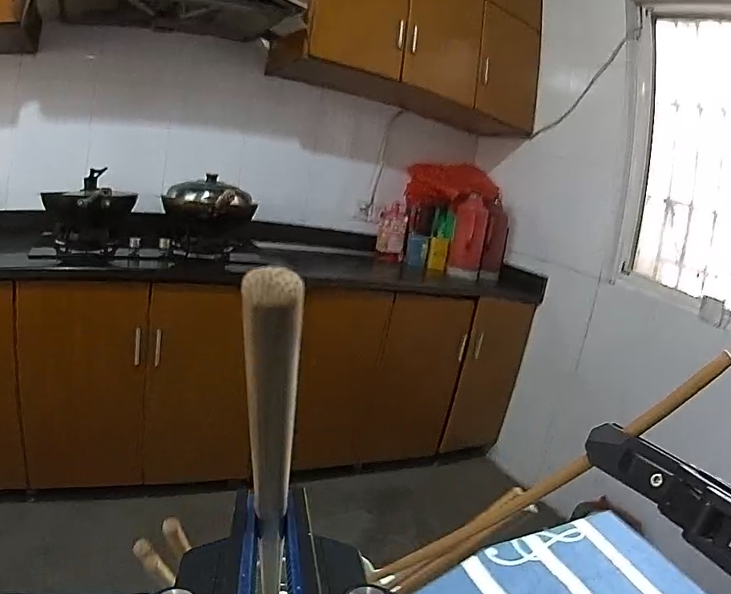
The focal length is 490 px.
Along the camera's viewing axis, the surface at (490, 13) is 1.8 m out.
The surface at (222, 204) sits 1.5 m from the camera.
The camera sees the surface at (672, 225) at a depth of 1.7 m.
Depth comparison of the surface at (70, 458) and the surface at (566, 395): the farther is the surface at (566, 395).
